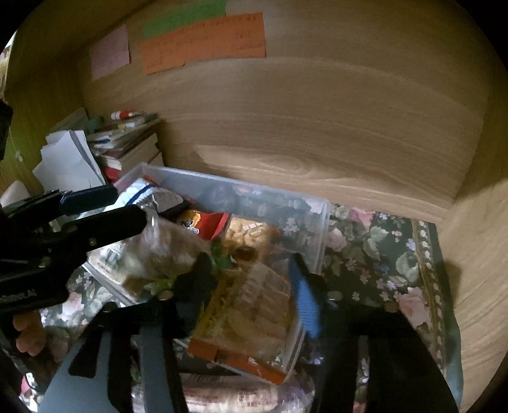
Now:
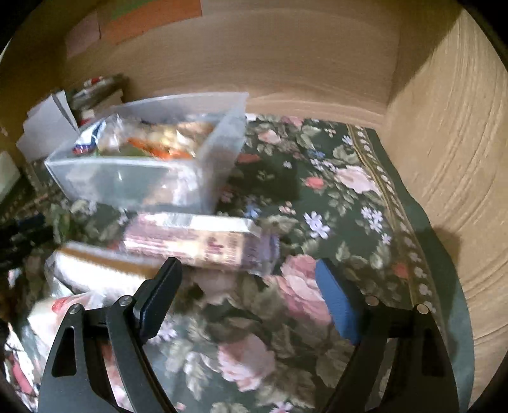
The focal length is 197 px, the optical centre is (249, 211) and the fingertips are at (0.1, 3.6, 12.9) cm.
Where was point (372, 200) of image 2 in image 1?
[423, 337]
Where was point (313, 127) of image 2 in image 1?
[381, 229]
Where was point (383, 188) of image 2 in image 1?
[434, 316]
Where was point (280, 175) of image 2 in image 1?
[347, 307]
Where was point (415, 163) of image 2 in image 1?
[469, 282]
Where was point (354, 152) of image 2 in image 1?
[416, 263]
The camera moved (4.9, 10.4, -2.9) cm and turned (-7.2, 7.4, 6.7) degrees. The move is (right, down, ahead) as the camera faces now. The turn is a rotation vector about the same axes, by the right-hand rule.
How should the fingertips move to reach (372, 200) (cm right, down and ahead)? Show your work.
Same point in image 1: (423, 337)
Lens distortion: too large to triangulate
Depth ≈ 17.9 cm
Right of the camera ≈ 13.1 cm
Down from the camera ≈ -1.1 cm
From the fingertips = (right, down, depth) − fingertips = (13.1, -1.1, 17.9) − (0.1, 3.6, 12.9) = (13.0, -4.7, 5.0) cm
Between the fingers? no
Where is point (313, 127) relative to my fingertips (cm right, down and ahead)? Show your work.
Same point in image 1: (381, 229)
Lens distortion: too large to triangulate
Depth ≈ 27.5 cm
Right of the camera ≈ 10.0 cm
Down from the camera ≈ -13.0 cm
From the fingertips = (right, down, depth) − fingertips = (10.0, -13.0, 27.5) − (0.1, 3.6, 12.9) = (9.9, -16.6, 14.6) cm
Between the fingers? no
